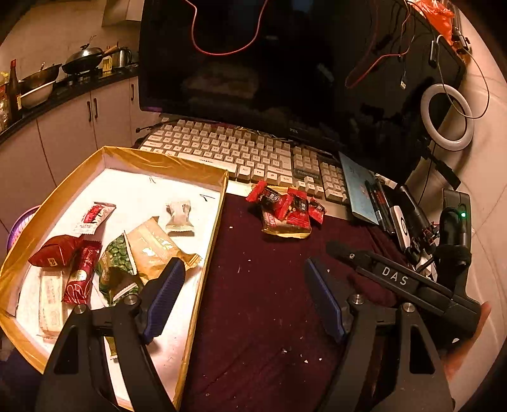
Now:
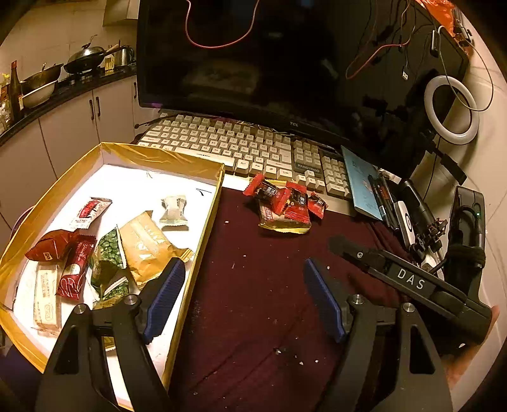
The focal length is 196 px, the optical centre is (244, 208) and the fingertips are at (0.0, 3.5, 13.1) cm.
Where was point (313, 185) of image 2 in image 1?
[313, 191]
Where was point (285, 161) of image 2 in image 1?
[285, 168]
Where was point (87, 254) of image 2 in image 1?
[93, 260]
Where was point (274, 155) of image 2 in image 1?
[275, 161]
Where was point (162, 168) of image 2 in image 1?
[165, 173]
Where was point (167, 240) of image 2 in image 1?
[176, 246]
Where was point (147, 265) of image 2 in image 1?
[156, 270]
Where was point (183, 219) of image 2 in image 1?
[189, 224]
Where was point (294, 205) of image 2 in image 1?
[295, 211]
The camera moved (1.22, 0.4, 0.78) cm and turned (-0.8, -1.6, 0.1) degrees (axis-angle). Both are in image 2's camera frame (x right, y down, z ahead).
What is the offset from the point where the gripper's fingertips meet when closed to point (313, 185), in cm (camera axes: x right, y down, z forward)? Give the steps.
Same point in image 1: (313, 191)
Lens distortion: small
Corrected for the turn = (313, 191) rotated by (0.8, 1.6, -0.1) degrees = (319, 188)
Shift in x = 319 - 313 = 6 px, too small to triangulate
Depth: about 32.5 cm
Right of the camera: about 12.1 cm
Down from the camera: about -3.9 cm
From the fingertips = (right, down, depth) - fingertips = (12.1, -3.9, 32.5) - (0.0, 3.5, 13.1) = (12.1, -7.4, 19.4) cm
Between the fingers? no
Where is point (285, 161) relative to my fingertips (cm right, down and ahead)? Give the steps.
Same point in image 1: (285, 168)
Lens distortion: small
Corrected for the turn = (285, 168) rotated by (0.8, 1.6, -0.1) degrees = (291, 165)
Shift in x = 291 - 285 = 6 px, too small to triangulate
Depth: about 34.1 cm
Right of the camera: about 7.3 cm
Down from the camera: about -8.3 cm
From the fingertips = (right, down, depth) - fingertips = (7.3, -8.3, 34.1) - (0.0, 3.5, 13.1) = (7.3, -11.8, 21.0) cm
Between the fingers? no
